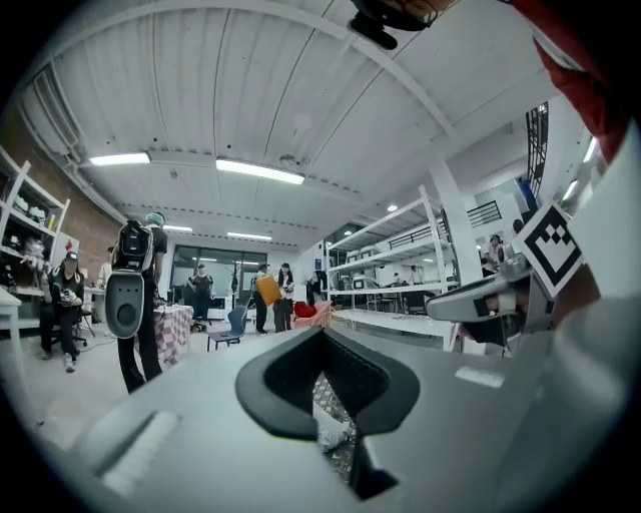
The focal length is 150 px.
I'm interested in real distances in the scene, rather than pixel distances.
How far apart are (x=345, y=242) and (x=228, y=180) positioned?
7.811ft

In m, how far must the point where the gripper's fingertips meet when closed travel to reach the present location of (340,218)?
3.707

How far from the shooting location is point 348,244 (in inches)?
108.16

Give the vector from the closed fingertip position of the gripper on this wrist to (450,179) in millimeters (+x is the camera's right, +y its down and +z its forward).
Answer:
(1590, -942, 1278)

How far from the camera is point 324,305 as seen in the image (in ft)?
8.598

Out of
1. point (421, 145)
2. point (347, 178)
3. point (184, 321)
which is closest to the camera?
point (184, 321)

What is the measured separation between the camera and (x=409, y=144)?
1706mm

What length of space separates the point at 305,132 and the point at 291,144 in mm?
273

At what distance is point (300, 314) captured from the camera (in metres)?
2.665

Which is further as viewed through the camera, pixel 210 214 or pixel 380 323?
pixel 210 214

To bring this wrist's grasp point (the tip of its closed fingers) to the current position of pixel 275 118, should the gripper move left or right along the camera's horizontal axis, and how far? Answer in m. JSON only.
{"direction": "left", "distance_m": 0.517}

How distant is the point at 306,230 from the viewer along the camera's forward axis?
4.549m

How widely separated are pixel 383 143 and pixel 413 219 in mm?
1155

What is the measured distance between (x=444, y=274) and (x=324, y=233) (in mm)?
3558

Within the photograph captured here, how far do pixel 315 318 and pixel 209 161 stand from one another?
9.743 ft

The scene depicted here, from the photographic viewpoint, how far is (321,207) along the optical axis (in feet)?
11.120

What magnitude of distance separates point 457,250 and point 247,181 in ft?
10.699

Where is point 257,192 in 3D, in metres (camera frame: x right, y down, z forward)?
(-1.200, -1.178, 2.740)

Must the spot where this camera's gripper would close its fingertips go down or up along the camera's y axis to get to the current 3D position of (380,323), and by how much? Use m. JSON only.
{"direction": "down", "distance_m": 0.808}

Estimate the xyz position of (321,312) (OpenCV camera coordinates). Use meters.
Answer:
(0.035, 1.013, 2.463)

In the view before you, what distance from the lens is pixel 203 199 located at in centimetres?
272.9

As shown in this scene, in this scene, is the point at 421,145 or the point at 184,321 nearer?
the point at 184,321

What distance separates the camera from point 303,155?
200.2cm

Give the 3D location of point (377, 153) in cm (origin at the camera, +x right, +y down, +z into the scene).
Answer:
(87.0, -148.2, 194.2)

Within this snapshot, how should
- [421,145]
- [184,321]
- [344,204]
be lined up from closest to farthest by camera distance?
[184,321]
[421,145]
[344,204]

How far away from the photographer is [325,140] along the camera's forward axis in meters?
1.760

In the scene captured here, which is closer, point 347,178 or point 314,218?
point 347,178
